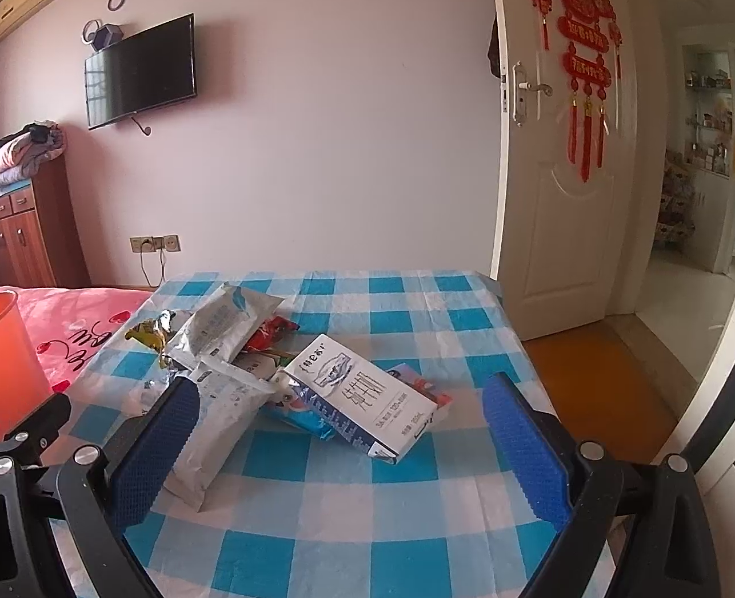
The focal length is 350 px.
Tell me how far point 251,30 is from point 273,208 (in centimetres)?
85.8

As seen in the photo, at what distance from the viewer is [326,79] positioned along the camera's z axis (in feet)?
4.183

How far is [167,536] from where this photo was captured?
203mm

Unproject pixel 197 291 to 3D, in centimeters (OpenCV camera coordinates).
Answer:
(-30.0, -1.1, 57.3)

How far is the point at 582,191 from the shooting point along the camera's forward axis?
3.771ft

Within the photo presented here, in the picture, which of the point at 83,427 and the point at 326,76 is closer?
the point at 83,427

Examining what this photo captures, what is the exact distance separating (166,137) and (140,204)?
0.401 metres

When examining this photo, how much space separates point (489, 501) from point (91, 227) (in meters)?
2.310

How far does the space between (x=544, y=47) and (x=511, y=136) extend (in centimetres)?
37.3

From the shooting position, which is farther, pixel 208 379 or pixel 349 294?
pixel 349 294

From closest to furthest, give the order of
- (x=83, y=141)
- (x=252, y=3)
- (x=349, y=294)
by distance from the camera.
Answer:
(x=349, y=294), (x=252, y=3), (x=83, y=141)

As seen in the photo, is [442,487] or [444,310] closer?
[442,487]

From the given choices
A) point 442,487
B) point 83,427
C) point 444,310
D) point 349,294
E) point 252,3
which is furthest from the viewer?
point 252,3

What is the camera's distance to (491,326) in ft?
1.539

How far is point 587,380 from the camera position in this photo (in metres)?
1.214

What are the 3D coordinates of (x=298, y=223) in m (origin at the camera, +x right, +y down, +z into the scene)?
(-0.319, -0.350, 1.593)

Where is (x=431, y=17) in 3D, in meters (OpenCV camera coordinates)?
(0.296, -1.172, 1.117)

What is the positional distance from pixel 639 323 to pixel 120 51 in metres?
3.035

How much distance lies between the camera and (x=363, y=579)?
19.2 cm

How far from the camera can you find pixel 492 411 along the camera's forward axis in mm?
106

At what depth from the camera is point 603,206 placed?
1207 millimetres

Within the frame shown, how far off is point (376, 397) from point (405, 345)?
0.532 ft

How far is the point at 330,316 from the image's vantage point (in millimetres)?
501
